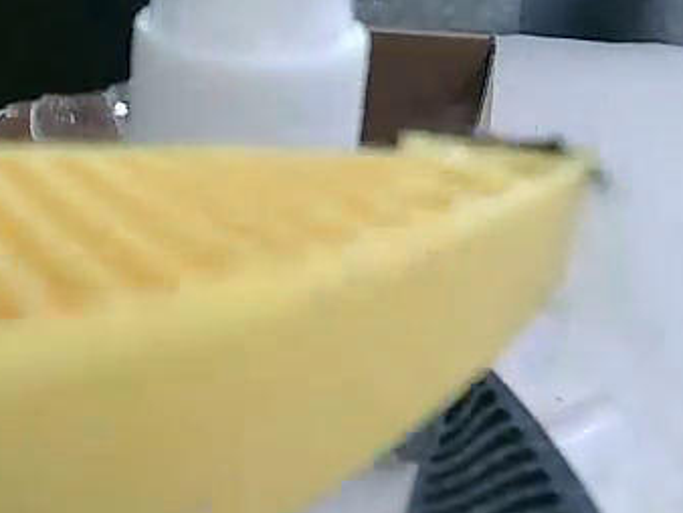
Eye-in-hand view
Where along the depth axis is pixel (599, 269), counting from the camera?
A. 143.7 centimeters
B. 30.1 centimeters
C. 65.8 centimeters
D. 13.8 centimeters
B
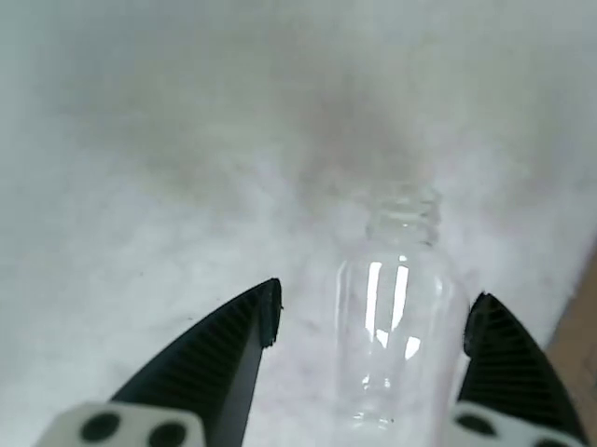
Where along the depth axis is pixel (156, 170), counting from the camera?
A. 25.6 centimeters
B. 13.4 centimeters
B
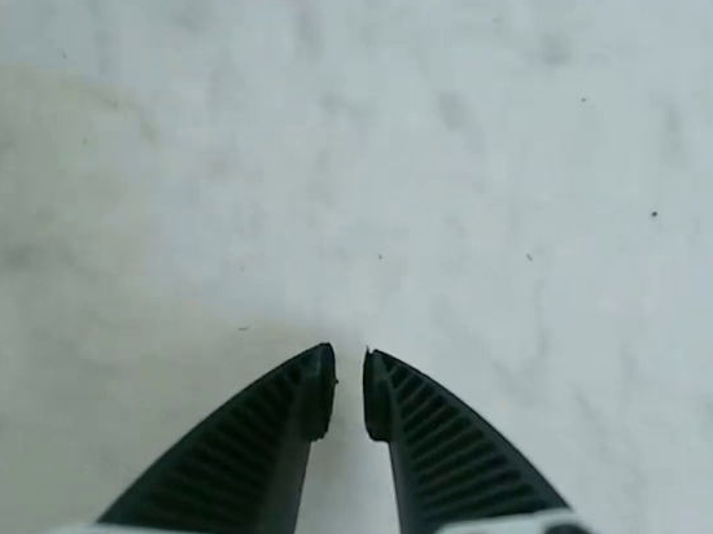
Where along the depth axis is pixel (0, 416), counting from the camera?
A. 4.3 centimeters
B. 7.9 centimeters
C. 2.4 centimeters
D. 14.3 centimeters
D
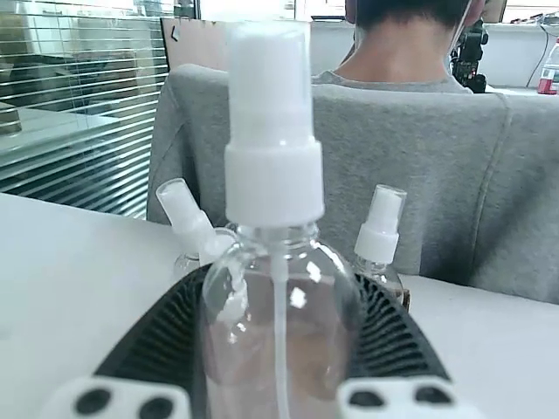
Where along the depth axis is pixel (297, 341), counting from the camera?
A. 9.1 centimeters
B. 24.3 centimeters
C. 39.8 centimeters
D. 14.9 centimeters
A
